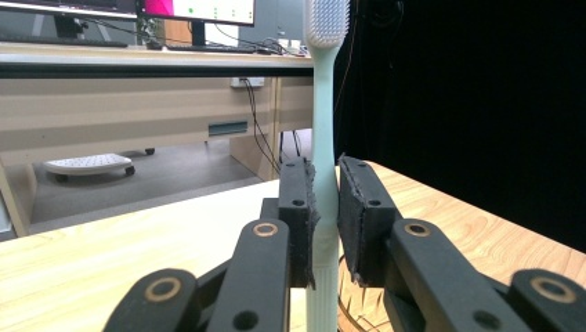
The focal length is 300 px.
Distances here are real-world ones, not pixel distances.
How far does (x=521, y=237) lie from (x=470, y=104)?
89.7 centimetres

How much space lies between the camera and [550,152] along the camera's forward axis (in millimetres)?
936

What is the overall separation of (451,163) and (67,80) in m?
1.523

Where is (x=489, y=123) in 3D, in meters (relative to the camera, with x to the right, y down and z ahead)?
(0.710, -0.153, 1.075)

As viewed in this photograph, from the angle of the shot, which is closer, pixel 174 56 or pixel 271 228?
pixel 271 228

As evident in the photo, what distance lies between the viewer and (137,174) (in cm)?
178.5

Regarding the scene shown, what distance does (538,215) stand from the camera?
0.987 meters

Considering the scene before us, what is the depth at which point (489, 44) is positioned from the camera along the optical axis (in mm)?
1042

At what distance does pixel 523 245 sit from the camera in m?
0.362

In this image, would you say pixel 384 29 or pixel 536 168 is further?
pixel 384 29

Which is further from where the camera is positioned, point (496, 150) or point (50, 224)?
point (50, 224)

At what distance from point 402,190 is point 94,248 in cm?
42.8

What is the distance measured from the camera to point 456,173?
120.7cm

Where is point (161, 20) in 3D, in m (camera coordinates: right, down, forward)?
(-0.707, -0.781, 1.594)

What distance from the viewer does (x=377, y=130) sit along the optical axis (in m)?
1.535

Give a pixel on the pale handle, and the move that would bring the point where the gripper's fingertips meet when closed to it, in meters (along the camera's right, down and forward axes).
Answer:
[322, 228], offset (0.000, 0.013, -0.015)

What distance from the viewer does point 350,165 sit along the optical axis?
0.101 m

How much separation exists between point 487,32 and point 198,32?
138.5 centimetres
